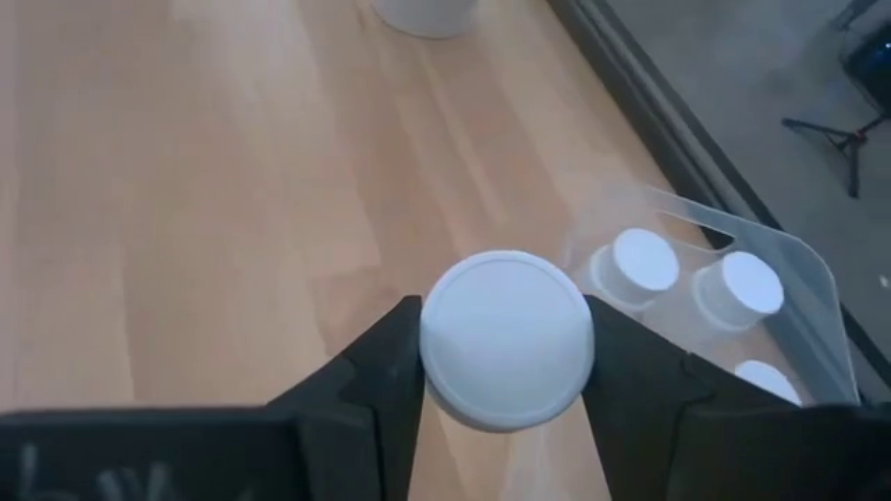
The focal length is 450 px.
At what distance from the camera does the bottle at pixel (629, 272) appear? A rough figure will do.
22 cm from the camera.

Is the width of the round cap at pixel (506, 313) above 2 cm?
Yes.

